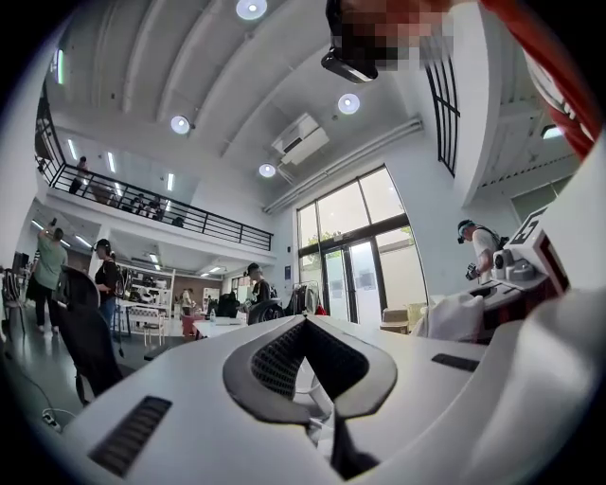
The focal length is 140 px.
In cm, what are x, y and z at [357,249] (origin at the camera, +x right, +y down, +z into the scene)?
(150.1, 15.2, 376.3)

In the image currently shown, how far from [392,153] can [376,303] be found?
396.5cm

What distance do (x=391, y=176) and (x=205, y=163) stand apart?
602.3cm

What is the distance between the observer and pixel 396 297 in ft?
9.628

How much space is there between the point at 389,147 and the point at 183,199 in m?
6.409

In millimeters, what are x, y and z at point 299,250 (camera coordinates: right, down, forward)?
(-103, 225, 4918)

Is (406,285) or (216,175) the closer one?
(406,285)

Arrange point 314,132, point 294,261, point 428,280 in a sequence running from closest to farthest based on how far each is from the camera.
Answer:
point 428,280, point 314,132, point 294,261

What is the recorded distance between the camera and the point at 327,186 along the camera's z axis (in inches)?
173.13

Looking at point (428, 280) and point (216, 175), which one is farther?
point (216, 175)

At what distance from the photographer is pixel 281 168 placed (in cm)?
479.9

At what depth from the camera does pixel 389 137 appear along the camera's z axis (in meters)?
3.013

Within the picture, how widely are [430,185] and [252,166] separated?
19.089 feet

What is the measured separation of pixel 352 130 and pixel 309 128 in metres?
1.537

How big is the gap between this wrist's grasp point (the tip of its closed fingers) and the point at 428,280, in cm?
353.2

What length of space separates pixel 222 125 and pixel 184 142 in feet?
5.450

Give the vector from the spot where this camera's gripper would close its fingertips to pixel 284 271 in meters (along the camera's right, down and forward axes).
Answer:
(-0.642, 0.905, 4.806)

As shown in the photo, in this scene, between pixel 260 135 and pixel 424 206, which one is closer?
pixel 424 206

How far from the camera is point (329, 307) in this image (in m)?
4.010

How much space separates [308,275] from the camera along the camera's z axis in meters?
4.547

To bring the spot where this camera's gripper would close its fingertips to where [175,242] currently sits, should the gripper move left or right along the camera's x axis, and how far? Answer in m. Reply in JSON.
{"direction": "left", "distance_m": 3.590}

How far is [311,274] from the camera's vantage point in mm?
4486

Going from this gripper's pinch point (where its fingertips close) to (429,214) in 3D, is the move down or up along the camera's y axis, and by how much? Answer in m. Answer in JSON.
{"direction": "up", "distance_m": 0.697}

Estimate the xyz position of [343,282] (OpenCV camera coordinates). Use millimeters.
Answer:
(1148, 1097, 3881)

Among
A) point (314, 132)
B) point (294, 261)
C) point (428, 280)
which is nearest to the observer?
point (428, 280)

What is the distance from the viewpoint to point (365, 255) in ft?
11.787

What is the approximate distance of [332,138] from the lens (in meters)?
4.065
